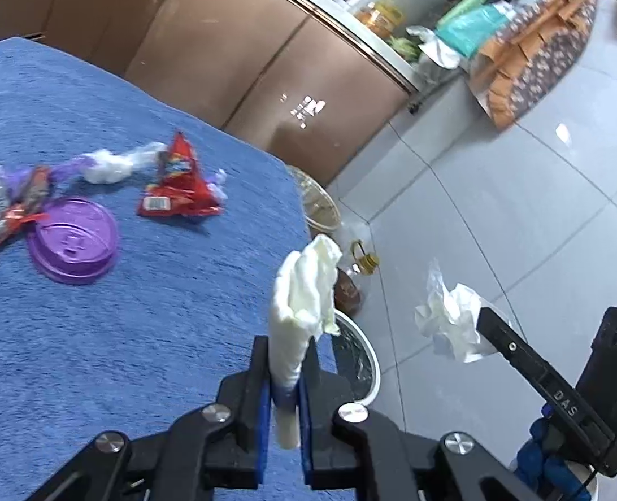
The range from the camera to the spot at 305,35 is 39.3 inches.
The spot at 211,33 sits 38.6 inches from the camera.
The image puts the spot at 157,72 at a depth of 41.5 inches.
